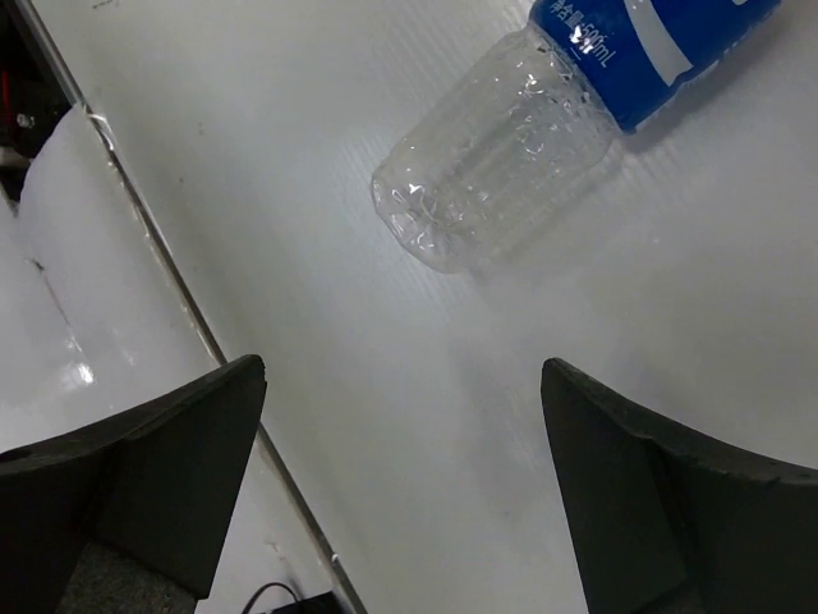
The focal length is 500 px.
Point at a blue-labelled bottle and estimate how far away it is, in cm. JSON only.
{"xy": [532, 77], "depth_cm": 19.2}
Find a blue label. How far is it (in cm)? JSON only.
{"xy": [637, 50], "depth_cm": 16.5}
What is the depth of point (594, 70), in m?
0.170
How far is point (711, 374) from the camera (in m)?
0.224
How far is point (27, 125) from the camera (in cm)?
40.3
